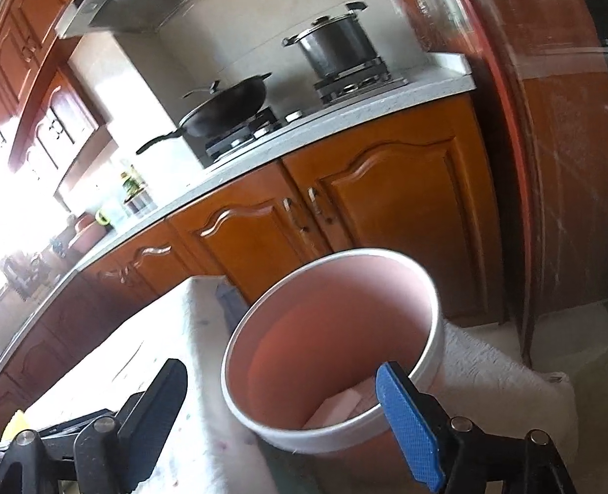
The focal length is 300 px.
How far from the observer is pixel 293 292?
34.0 centimetres

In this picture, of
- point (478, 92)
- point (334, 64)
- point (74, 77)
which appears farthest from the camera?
point (74, 77)

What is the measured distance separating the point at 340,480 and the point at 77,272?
5.434ft

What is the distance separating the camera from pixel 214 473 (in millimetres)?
185

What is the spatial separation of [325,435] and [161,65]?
4.505 ft

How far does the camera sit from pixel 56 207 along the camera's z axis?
1.75 meters

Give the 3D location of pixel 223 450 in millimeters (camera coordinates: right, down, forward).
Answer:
(-66, 171, 208)

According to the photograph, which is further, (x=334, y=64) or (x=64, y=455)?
(x=334, y=64)

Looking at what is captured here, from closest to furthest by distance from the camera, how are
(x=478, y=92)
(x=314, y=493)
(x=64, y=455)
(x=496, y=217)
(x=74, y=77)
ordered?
1. (x=64, y=455)
2. (x=314, y=493)
3. (x=478, y=92)
4. (x=496, y=217)
5. (x=74, y=77)

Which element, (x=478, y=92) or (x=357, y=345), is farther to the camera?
(x=478, y=92)

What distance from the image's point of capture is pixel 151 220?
0.92 metres

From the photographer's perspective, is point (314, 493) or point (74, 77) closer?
point (314, 493)

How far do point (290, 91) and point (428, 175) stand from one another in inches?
28.52

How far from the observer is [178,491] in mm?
177

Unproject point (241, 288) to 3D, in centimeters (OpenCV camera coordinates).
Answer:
(-21.3, 14.0, 101.4)

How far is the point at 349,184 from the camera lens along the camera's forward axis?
690 millimetres

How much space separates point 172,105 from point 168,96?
0.05 meters

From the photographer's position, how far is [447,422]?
0.235ft

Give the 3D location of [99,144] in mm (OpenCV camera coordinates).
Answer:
(-1098, -602, 1318)

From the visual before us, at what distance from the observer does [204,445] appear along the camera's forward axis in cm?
21.4

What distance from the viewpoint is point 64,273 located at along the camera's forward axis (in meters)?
1.52

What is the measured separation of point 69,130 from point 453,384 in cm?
174.2

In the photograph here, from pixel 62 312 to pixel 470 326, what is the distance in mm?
1847
